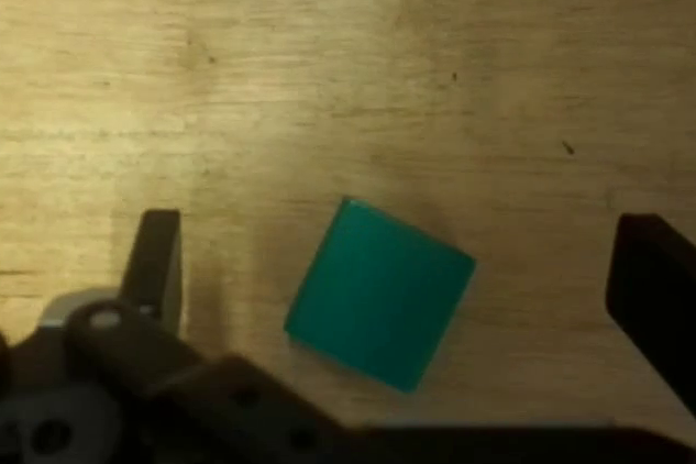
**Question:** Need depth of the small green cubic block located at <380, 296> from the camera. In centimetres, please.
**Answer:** 17.8

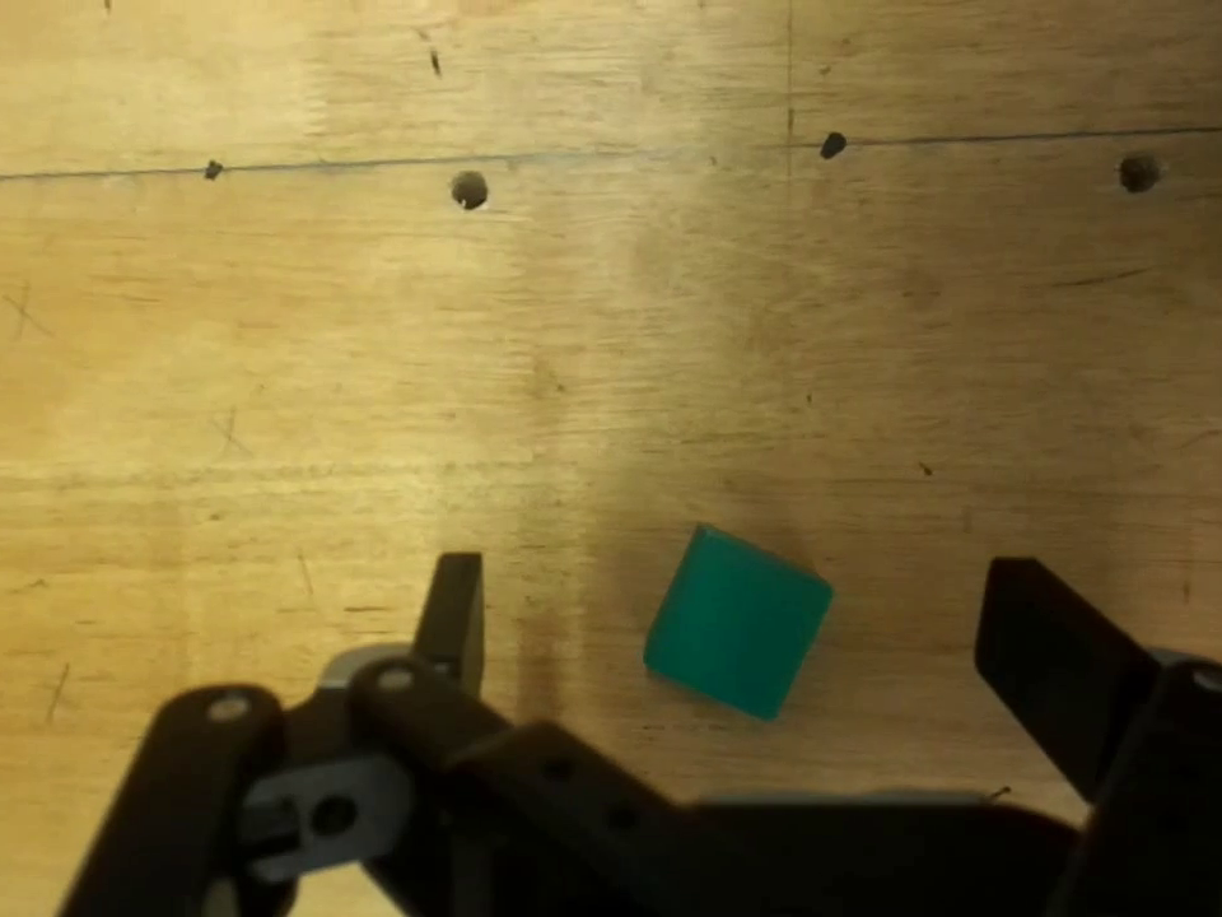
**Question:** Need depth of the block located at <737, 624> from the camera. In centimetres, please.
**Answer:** 20.8

